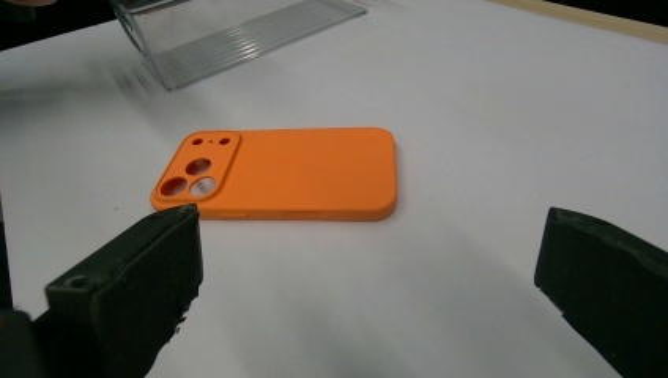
The depth of the spot at (567, 59) is 297 mm.
The depth of the spot at (457, 66) is 306 mm.
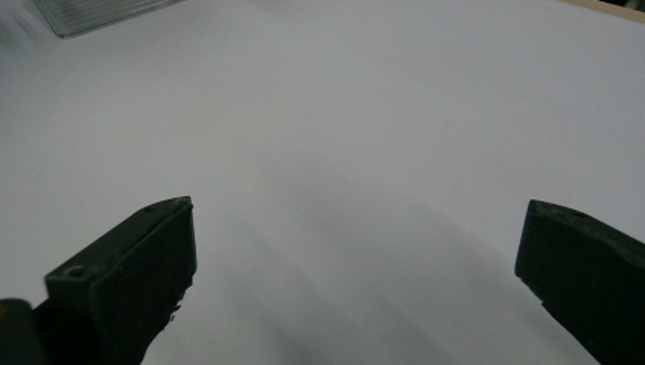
The depth of the spot at (116, 125) is 202 mm.
The depth of the spot at (222, 178) is 174 mm.
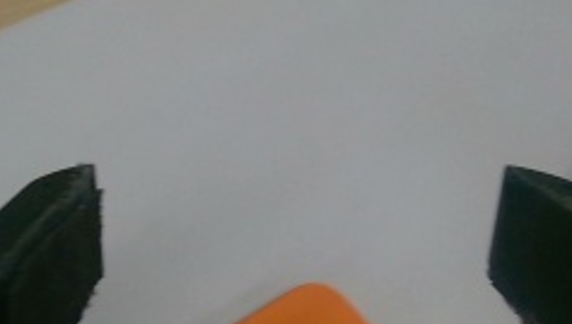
The depth of the spot at (329, 76) is 310 mm.
The depth of the spot at (278, 102) is 289 mm.
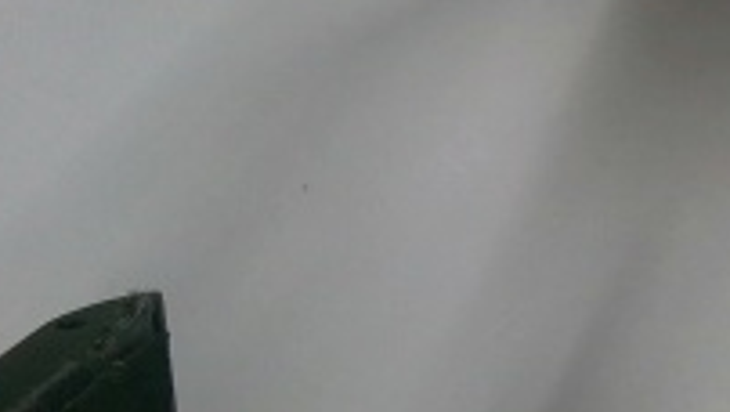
The depth of the spot at (453, 207) is 198 mm.
The depth of the spot at (27, 153) is 214 mm.
